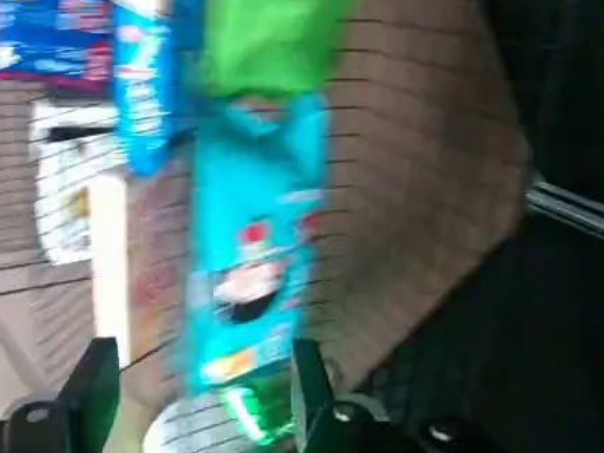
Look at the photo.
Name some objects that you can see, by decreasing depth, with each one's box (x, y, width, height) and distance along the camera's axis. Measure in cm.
- white box: [89, 157, 101, 210]; 39.2 cm
- blue snack bag: [186, 94, 142, 298]; 19.4 cm

